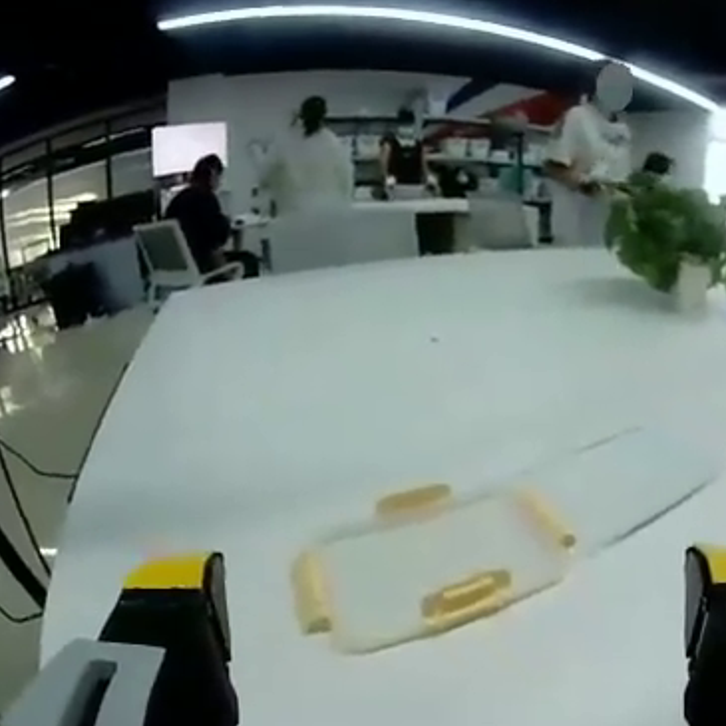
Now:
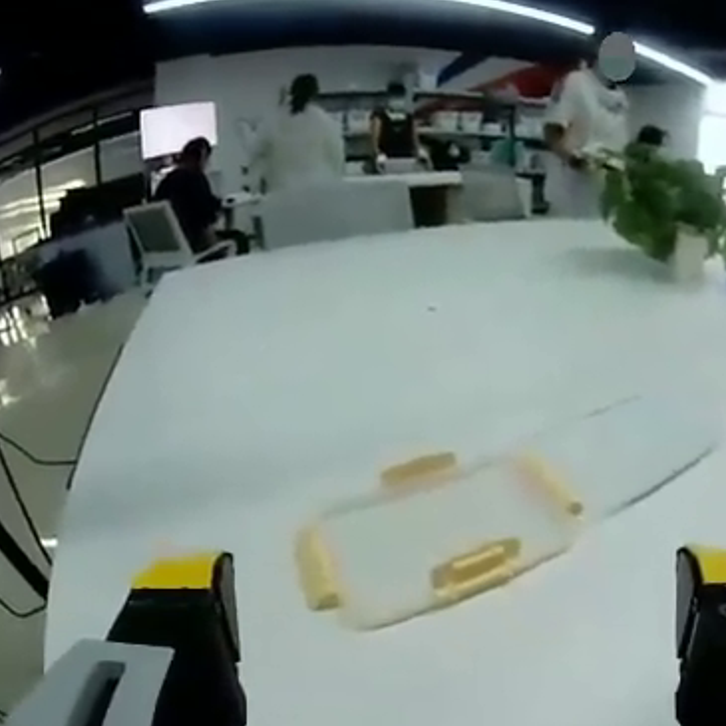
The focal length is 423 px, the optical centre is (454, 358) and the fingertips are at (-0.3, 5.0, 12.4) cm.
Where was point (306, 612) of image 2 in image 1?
[299, 634]
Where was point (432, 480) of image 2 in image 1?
[426, 511]
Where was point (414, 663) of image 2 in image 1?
[402, 688]
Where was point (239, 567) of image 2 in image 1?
[233, 575]
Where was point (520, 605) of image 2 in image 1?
[510, 634]
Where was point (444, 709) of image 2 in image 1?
out of view
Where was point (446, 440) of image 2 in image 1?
[443, 472]
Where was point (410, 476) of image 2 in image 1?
[405, 506]
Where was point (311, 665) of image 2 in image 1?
[302, 686]
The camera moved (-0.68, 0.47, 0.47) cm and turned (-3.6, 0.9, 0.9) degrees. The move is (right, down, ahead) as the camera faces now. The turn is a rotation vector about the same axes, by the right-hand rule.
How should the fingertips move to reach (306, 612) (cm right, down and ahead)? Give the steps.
Same point in image 1: (299, 634)
Lens distortion: too large to triangulate
Depth ≈ 22.1 cm
Right of the camera ≈ -9.4 cm
Down from the camera ≈ 16.1 cm
From the fingertips = (right, down, depth) − fingertips = (-9.4, 16.1, 22.1) − (-0.3, 5.0, 12.4) = (-9.1, 11.1, 9.7) cm
Between the fingers? no
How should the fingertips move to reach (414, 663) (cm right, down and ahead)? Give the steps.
Same point in image 1: (402, 688)
Lens distortion: too large to triangulate
Depth ≈ 19.6 cm
Right of the camera ≈ -2.3 cm
Down from the camera ≈ 17.6 cm
From the fingertips = (right, down, depth) − fingertips = (-2.3, 17.6, 19.6) − (-0.3, 5.0, 12.4) = (-2.0, 12.6, 7.2) cm
Between the fingers? no
